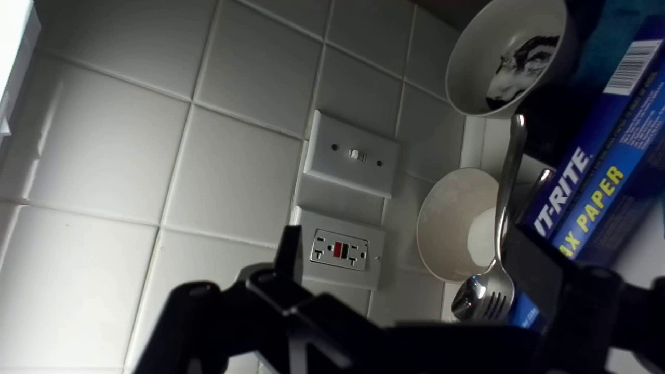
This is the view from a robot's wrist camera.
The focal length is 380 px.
Operator: Using depth, how far is the wax paper box at <597, 182> from point <637, 151>? Tell me briefly.
Robot: The distance separating the wax paper box at <597, 182> and point <637, 151> is roughly 1.3 inches.
Operator: The wax paper box at <597, 182> — depth? Tell me briefly.
Robot: From the lens, the wax paper box at <597, 182> is about 11.8 inches away.
Operator: The light switch at <356, 154> is how far from point <385, 200>? Tell me briefly.
Robot: Point <385, 200> and the light switch at <356, 154> are 2.7 inches apart.
Operator: For this photo, is the light switch at <356, 154> or point <294, 259> closer to the camera? Tell me briefly.
Robot: Of point <294, 259> and the light switch at <356, 154>, the one nearer the lens is point <294, 259>.
